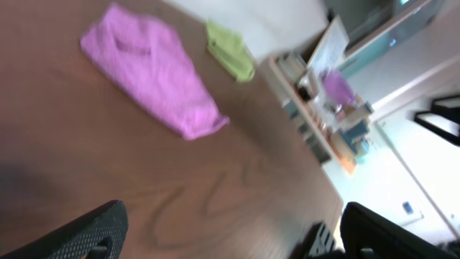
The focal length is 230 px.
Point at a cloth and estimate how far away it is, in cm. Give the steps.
Pixel: (131, 45)
Endpoints: (102, 17), (221, 127)
Span in pixels = √((221 − 102)² + (127 − 17)²) = 162 px
True span ≈ 28.5 cm
Distance from the camera = focal length × true span / span in pixels = 230 × 28.5 / 162 = 40.5 cm
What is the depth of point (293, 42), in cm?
140.3
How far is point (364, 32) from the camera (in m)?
1.94
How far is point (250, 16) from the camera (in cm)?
100.7
